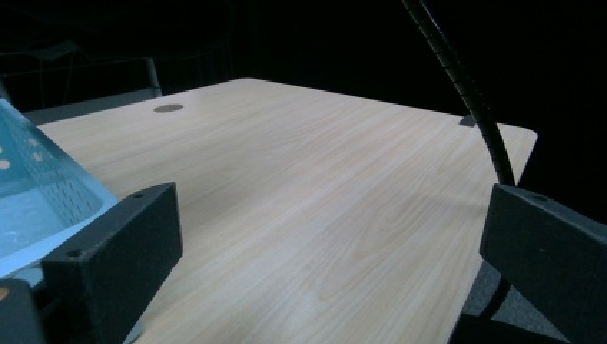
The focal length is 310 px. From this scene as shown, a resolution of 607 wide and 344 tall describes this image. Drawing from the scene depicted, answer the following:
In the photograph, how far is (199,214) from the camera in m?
0.276

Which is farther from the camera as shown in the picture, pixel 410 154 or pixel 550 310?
pixel 410 154

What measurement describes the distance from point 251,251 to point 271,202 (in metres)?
0.066

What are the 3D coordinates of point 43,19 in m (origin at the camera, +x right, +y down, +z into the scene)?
(-0.106, -0.062, 0.126)

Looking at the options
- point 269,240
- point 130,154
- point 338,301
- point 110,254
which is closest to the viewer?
point 110,254

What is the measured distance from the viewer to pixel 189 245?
0.240m

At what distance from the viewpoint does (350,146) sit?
396 mm

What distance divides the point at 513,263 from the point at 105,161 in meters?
0.427

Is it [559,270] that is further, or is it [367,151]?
[367,151]

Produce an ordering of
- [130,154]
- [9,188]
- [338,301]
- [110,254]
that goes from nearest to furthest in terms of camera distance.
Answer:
[110,254] → [338,301] → [9,188] → [130,154]

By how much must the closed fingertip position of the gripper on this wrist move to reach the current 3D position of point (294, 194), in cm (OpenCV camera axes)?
(-1.9, 1.4, 18.7)

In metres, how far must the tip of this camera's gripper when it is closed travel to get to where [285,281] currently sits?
0.115

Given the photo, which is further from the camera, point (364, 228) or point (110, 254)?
point (364, 228)

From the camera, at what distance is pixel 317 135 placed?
433 millimetres

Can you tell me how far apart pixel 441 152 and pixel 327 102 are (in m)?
0.263

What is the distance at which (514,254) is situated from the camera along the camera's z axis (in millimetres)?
83

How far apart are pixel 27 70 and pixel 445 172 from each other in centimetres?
275.2

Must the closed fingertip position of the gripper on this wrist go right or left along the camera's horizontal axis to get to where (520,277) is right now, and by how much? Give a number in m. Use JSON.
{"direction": "right", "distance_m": 0.048}

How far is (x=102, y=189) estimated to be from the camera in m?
0.150

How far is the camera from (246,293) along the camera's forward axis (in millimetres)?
198

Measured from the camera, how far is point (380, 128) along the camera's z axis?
1.479ft

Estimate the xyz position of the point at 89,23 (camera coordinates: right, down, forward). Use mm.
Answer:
(-93, -64, 133)

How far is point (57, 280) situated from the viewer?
5.4 cm

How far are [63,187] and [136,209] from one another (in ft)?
0.572

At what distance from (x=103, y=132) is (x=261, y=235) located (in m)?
0.372

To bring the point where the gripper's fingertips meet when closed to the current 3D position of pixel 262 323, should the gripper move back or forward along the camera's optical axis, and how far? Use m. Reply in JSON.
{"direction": "forward", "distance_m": 0.065}

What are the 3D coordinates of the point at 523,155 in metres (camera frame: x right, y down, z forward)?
(0.254, -0.019, 0.357)
